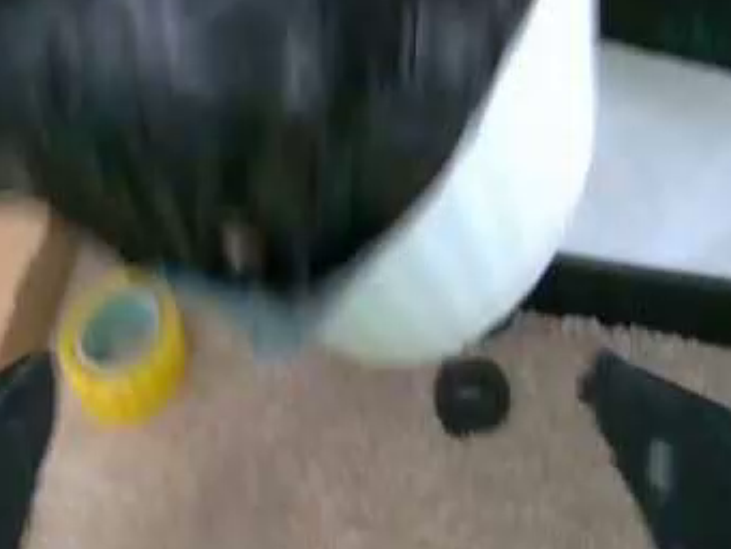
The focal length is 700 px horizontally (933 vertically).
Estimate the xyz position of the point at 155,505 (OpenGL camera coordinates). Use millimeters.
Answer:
(-188, -154, -598)

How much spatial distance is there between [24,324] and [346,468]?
38.5 centimetres

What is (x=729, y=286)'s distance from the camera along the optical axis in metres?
0.65

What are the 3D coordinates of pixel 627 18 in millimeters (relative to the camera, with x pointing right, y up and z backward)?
(168, 125, -512)

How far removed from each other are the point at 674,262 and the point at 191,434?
441mm

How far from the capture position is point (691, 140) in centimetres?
58.8

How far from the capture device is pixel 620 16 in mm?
514

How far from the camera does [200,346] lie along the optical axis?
69.6 centimetres

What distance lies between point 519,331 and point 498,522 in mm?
155

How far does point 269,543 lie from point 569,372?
285 mm

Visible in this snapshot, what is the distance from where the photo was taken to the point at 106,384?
0.64m

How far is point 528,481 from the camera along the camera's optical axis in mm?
589

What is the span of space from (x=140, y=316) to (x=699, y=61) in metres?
0.51

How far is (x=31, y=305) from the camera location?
0.74m

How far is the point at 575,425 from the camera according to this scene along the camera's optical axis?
0.62 metres

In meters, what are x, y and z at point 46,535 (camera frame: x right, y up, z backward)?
(-0.289, -0.176, -0.587)

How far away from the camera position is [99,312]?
2.268 feet

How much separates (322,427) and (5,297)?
0.38 metres
